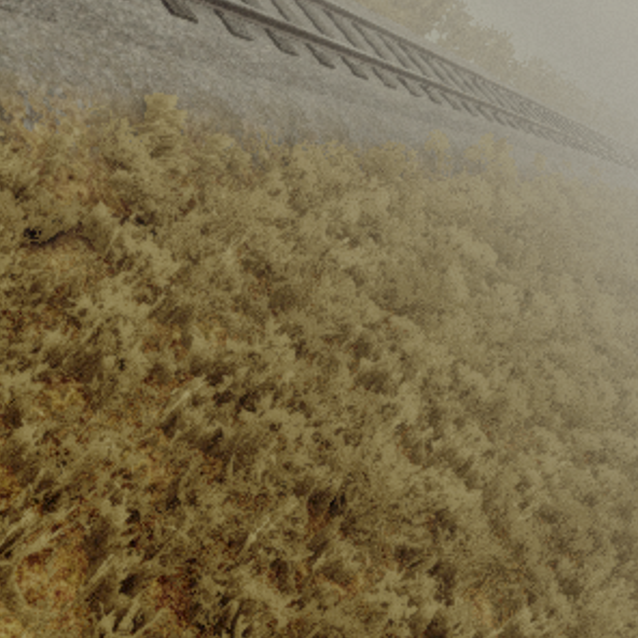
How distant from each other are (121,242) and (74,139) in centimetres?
110

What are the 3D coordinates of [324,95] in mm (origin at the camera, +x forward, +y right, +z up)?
(9813, 90, 3301)

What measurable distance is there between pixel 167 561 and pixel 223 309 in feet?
7.42

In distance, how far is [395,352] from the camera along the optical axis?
6.97 meters

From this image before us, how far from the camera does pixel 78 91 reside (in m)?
6.03

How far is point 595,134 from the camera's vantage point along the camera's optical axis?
97.8 feet

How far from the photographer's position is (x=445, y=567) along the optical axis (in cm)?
576

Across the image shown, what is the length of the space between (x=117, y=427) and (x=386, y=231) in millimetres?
4763

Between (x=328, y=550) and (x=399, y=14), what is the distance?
15.8 meters

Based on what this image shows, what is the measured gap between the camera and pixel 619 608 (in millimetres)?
6179

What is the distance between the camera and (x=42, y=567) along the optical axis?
162 inches

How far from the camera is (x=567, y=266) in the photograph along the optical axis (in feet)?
44.0

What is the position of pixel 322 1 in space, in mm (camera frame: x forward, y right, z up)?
(11884, 53, 5803)

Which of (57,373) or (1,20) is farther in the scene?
(1,20)

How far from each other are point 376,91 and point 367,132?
5.05ft

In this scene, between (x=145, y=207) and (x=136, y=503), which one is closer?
(x=136, y=503)

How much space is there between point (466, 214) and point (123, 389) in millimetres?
7684

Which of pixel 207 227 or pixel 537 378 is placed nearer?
pixel 207 227

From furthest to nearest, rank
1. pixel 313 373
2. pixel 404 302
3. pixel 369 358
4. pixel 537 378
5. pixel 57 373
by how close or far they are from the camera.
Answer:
pixel 537 378
pixel 404 302
pixel 369 358
pixel 313 373
pixel 57 373

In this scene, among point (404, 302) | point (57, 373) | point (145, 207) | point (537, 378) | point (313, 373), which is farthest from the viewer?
point (537, 378)

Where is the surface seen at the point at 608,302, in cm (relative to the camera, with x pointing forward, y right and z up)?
(1260, 551, 32)

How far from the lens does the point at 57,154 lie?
5685 mm
